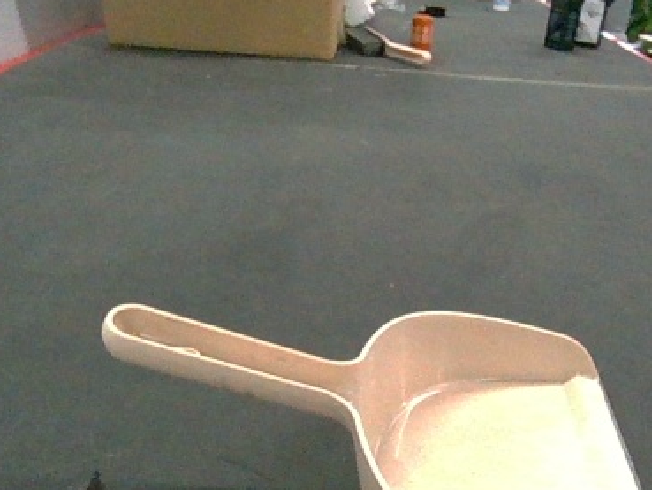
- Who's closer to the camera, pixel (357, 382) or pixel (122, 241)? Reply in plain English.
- Looking at pixel (357, 382) and pixel (122, 241), the camera sits closer to pixel (357, 382).
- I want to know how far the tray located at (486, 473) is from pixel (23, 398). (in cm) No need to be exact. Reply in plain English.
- A straight line from the tray located at (486, 473) to pixel (23, 398) would be 28 cm long.
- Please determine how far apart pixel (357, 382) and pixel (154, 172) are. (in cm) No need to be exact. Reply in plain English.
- The distance from pixel (357, 382) to pixel (154, 172) is 54 cm.
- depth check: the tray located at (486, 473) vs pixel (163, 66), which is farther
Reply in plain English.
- Comparing pixel (163, 66) and the tray located at (486, 473), the more distant object is pixel (163, 66).
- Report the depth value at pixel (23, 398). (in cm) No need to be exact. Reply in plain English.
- The depth of pixel (23, 398) is 44 cm.
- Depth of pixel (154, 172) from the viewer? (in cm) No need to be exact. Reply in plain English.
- In this image, the depth of pixel (154, 172) is roughly 84 cm.
